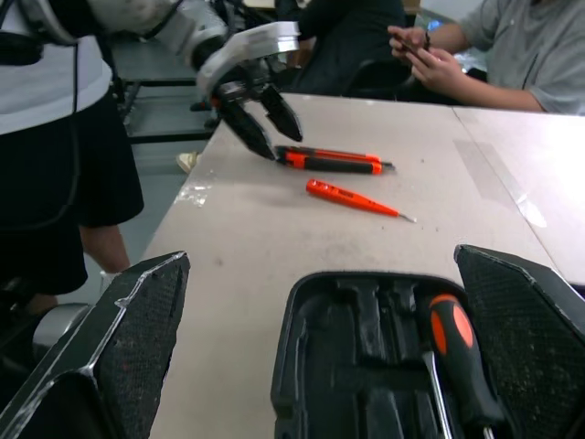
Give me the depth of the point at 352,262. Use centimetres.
approximately 31.9 cm
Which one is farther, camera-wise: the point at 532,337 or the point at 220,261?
the point at 220,261
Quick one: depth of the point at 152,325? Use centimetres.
approximately 7.6 cm
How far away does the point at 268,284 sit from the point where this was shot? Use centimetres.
approximately 29.7 cm
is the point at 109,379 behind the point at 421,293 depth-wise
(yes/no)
no
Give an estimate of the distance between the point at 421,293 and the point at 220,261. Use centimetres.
approximately 16.8 cm
